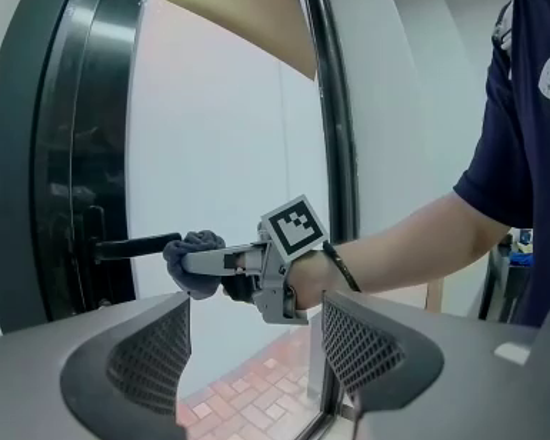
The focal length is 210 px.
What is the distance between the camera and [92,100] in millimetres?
213

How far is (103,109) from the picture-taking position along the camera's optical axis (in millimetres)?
230

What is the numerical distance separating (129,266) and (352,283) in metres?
0.31

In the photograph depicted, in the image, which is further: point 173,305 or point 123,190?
point 123,190

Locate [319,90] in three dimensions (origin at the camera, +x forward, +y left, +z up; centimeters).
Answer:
(74.7, -18.2, 49.8)

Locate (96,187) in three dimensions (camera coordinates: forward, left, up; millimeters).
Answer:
(235, 243, 39)

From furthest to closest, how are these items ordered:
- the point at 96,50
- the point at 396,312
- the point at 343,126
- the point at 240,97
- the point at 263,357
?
1. the point at 343,126
2. the point at 263,357
3. the point at 240,97
4. the point at 96,50
5. the point at 396,312

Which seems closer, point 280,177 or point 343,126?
point 280,177

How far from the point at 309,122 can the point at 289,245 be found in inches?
22.25

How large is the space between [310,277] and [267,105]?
1.513 ft

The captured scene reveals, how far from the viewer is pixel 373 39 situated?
2.237 feet

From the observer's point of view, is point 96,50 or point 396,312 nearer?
point 396,312

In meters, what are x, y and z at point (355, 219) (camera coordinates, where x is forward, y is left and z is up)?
(0.825, -0.311, 0.000)

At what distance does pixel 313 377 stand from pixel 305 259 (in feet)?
3.16

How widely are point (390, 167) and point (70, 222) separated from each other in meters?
0.90

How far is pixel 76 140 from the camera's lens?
205 mm

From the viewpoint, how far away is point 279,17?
0.53m

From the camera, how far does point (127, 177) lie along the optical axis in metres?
0.28

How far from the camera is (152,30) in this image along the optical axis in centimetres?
27.4

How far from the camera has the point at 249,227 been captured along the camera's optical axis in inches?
19.36

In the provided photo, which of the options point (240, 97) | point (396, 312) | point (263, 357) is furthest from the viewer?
point (263, 357)

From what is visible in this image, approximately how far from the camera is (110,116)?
0.789 ft

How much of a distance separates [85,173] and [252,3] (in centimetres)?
63.5
